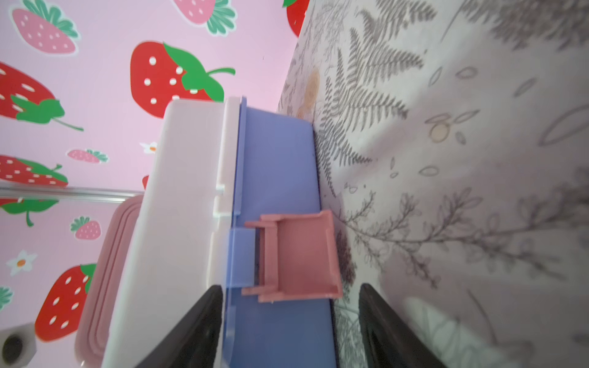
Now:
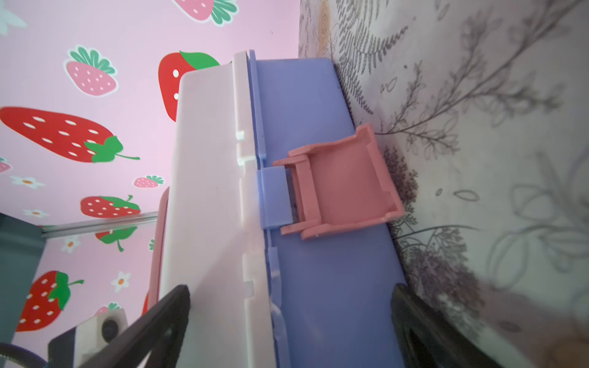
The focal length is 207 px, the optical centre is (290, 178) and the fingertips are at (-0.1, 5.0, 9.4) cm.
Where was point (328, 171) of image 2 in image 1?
[291, 238]
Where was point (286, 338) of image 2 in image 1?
out of view
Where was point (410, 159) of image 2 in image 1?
[354, 253]
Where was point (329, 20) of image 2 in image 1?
[317, 90]
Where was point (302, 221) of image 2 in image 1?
[262, 285]
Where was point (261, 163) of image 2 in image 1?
[234, 220]
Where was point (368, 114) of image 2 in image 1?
[332, 195]
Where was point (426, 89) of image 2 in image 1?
[374, 214]
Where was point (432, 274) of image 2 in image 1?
[352, 346]
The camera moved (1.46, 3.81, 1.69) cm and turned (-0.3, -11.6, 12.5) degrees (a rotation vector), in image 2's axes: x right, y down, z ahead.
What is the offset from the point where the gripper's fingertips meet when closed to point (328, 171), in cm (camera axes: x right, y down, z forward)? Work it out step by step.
In image 1: (291, 238)
Lens distortion: small
Without the rotation = (291, 238) rotated by (0.3, 11.6, -12.5) degrees = (347, 232)
Disparity in y = 232 − 171 = 61 px
Pixels from centre = 232 − 178 = 54 px
Depth = (focal length × move down − pixels from centre × move ahead) / disparity = (207 × 3.81 − 54 × 1.69) / 61 = (788.67 − 91.26) / 61 = 697.41 / 61 = 11.4 cm
Right of the camera = (x − centre x) × depth / focal length = (328 − 290) × 11.4 / 207 = 2.1 cm
Down from the camera = (y − centre y) × depth / focal length = (171 − 178) × 11.4 / 207 = -0.4 cm
Offset = (right, down, depth) − fingertips = (2.1, -0.4, 11.4) − (-0.1, 5.0, 9.4) = (2.2, -5.4, 2.0) cm
Would closing now pinch that exact spot? no
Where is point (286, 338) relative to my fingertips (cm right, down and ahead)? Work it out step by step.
In image 1: out of view, so can't triangulate
Depth by eye ≈ 8.8 cm
Right of the camera ≈ -0.2 cm
Down from the camera ≈ 6.3 cm
Offset = (right, down, depth) − fingertips = (-0.2, 6.3, 8.8) − (-0.1, 5.0, 9.4) = (-0.1, 1.3, -0.6) cm
Would closing now pinch that exact spot? yes
